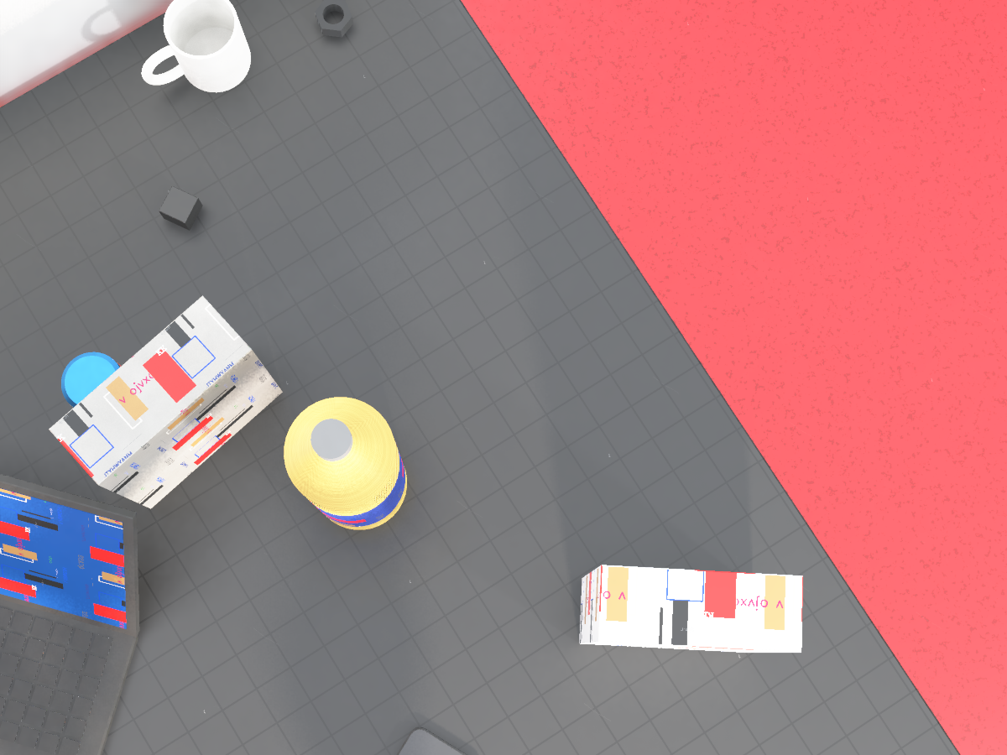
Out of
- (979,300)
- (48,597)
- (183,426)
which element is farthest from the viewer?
(979,300)

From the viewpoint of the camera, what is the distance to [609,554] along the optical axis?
147.9 cm

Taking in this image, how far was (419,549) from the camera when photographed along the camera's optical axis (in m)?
1.477

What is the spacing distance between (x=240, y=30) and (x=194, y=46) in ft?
0.287

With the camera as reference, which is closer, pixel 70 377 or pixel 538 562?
pixel 70 377

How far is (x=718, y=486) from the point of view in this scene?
149.2 cm

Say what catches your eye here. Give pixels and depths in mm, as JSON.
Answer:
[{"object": "box", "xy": [168, 407], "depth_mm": 1280}]

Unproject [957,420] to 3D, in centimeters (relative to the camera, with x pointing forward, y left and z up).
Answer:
(242.6, -69.1, -6.6)

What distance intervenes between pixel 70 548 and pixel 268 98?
0.479 meters

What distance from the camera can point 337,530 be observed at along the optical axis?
1478mm

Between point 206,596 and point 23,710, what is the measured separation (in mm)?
189

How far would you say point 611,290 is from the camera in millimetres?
1522

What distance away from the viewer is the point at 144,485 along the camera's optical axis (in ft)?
4.548

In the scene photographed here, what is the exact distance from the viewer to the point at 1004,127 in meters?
2.507

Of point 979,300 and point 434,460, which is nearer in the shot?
point 434,460

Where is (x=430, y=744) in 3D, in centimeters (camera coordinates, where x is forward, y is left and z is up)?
(143.9, 6.6, -33.2)

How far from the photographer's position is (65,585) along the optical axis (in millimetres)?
1408

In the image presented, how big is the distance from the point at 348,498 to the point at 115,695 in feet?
1.175
